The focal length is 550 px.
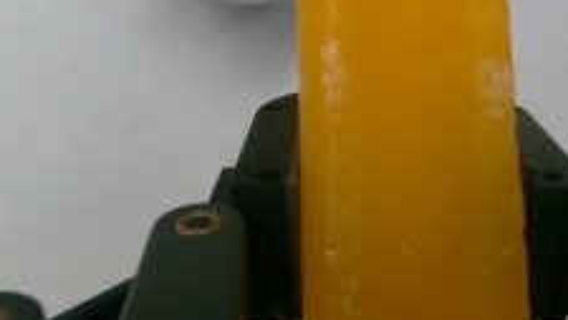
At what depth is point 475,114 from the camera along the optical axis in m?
0.078

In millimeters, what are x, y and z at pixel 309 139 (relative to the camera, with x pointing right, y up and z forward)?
(4, 3, 82)

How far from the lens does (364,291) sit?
77mm

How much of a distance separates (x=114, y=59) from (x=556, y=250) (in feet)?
0.760

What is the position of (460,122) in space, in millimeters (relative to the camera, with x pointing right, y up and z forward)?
(26, 6, 78)

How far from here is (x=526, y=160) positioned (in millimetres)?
82

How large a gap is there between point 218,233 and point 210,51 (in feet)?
0.652

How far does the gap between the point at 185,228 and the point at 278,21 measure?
0.199m

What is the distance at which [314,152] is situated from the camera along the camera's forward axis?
81mm

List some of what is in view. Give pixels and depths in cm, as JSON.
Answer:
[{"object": "orange soap bar", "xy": [405, 165], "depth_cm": 7.8}]

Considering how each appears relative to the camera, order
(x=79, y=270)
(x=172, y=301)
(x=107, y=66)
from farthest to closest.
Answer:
(x=107, y=66) > (x=79, y=270) > (x=172, y=301)

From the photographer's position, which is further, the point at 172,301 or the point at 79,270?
the point at 79,270

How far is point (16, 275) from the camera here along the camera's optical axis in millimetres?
246

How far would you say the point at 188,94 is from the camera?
0.259m

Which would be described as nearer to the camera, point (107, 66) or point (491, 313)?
point (491, 313)

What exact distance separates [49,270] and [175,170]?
0.066 meters

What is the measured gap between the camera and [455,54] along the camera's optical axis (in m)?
0.080

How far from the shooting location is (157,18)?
27.0 centimetres
